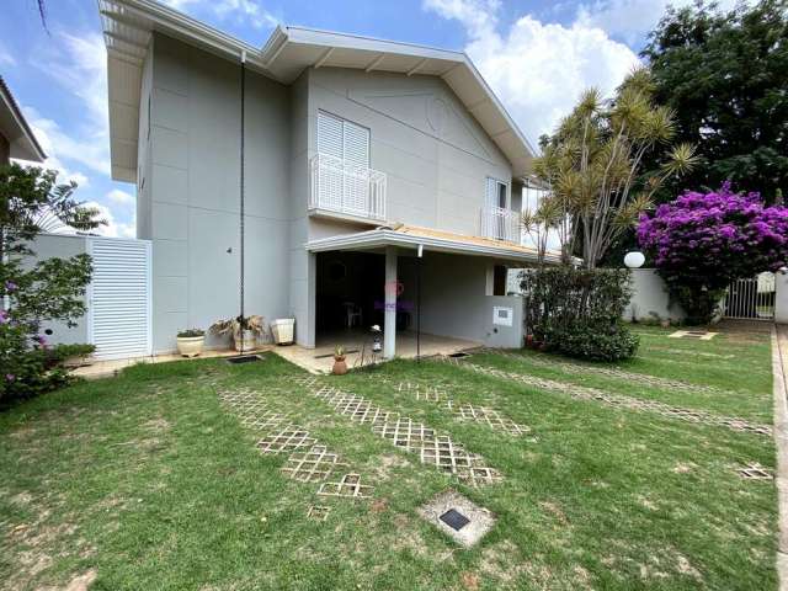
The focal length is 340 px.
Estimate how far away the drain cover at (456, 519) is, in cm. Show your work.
Opposite edges: (443, 512), (464, 527)
Real size ≈ 19.6 cm
Size in pixels = √((464 − 443)² + (527 − 512)²) = 26 px
Depth = focal length × real size ÷ size in pixels = 340 × 19.6 ÷ 26 = 256.3 cm
